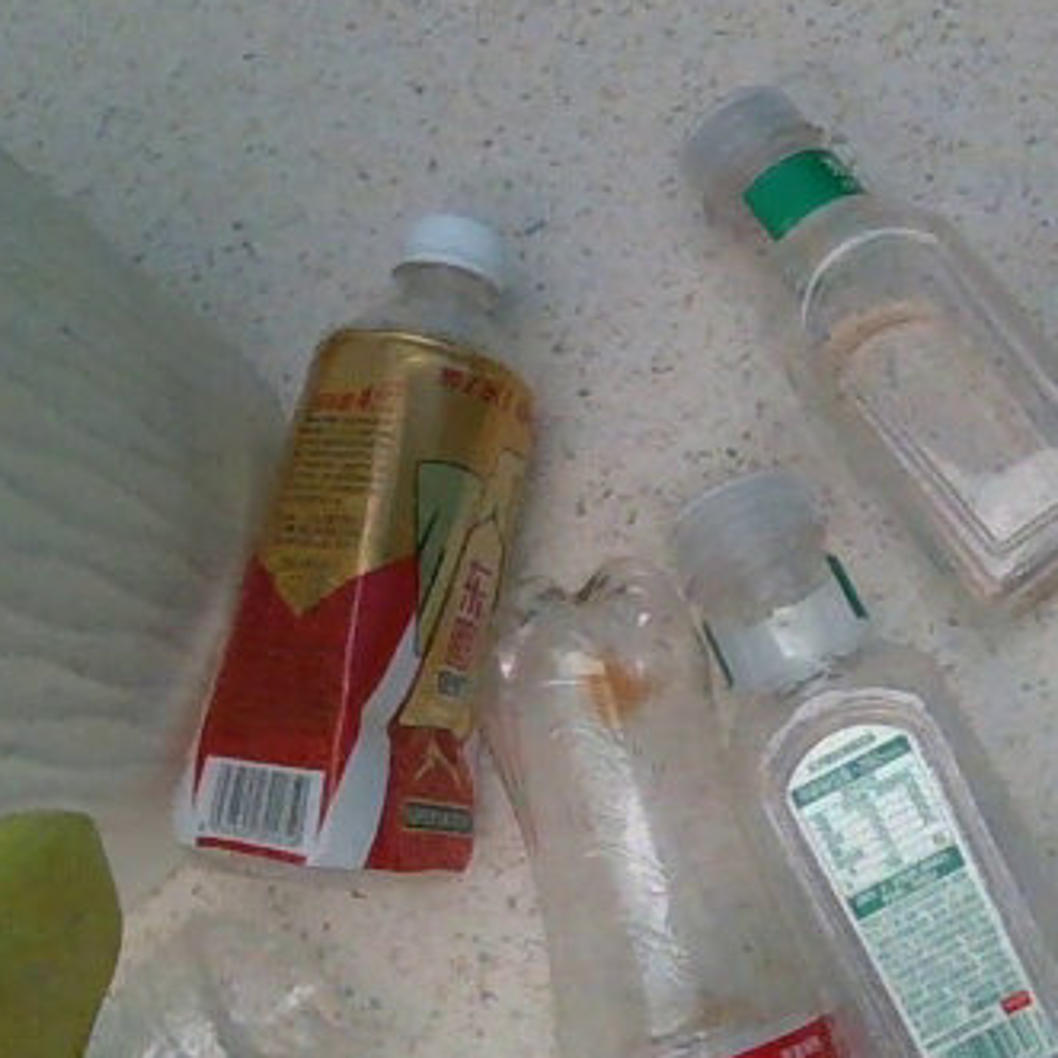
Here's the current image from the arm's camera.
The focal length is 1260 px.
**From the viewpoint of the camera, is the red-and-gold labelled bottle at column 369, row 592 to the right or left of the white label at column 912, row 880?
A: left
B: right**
A

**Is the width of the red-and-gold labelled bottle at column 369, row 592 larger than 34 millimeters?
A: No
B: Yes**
B

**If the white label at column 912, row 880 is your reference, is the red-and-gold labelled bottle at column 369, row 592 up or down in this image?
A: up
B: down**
A

